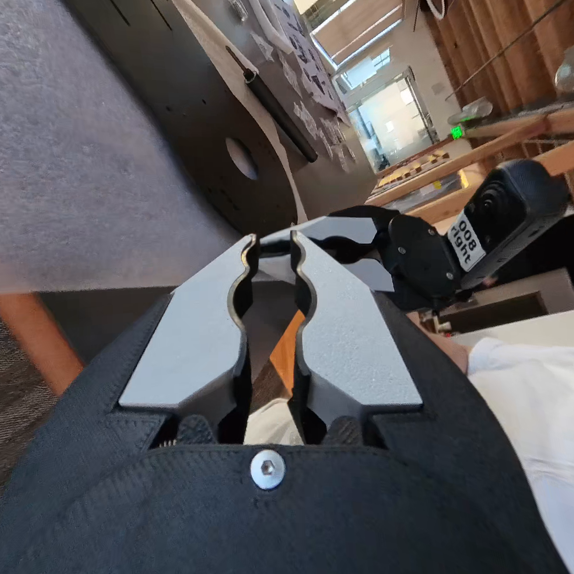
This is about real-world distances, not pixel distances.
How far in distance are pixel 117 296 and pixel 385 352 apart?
10.5cm

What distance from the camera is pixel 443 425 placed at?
64 mm

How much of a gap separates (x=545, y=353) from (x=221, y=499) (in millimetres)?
380

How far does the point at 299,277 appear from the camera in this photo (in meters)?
0.104

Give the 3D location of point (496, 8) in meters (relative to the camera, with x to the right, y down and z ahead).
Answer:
(2.982, -4.001, 3.995)

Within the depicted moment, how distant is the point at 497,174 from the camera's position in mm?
179

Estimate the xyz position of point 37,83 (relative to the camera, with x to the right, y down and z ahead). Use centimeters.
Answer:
(-10.4, -8.5, 11.2)

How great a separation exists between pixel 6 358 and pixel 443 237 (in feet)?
3.895

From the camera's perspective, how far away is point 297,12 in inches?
37.77

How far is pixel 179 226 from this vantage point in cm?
15.9

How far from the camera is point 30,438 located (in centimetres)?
88.5

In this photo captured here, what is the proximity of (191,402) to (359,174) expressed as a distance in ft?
2.783

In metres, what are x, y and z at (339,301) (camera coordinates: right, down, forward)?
(0.016, 0.004, 0.093)

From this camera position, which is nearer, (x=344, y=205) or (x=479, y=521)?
(x=479, y=521)

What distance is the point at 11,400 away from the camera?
869 mm

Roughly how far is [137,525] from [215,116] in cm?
24.6

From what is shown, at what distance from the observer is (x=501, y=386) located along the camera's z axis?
0.293 metres

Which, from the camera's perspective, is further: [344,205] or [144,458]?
[344,205]

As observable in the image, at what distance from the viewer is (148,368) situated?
2.85 inches

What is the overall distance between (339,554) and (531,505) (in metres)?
0.034
